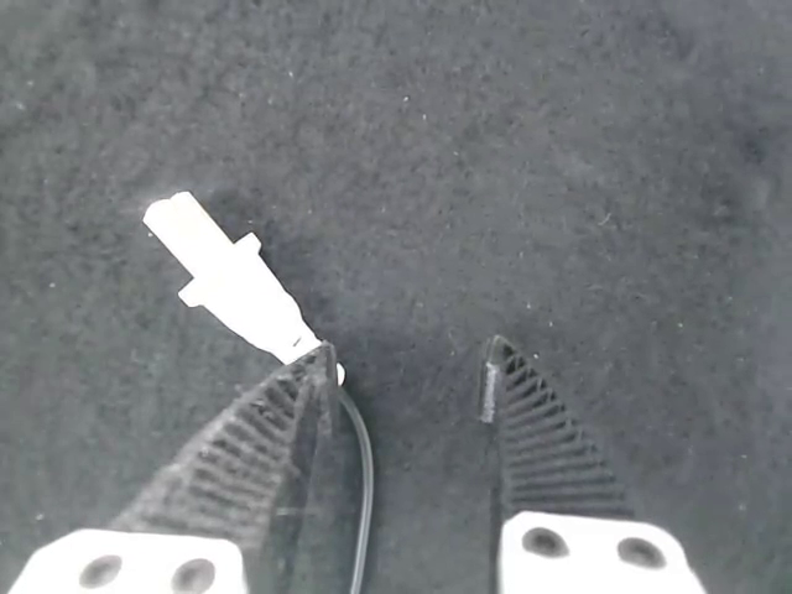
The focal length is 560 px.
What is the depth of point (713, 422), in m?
0.139
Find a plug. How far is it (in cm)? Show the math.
Position in the image: (229, 285)
Edge pixels: (174, 194), (270, 353)
Size in the image = √((270 − 174)² + (353 − 194)²) = 186 px
True size ≈ 4.1 cm
Distance = focal length × true size ÷ size in the image = 560 × 4.1 ÷ 186 = 12.3 cm
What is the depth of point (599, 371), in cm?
13.6
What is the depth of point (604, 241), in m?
0.135
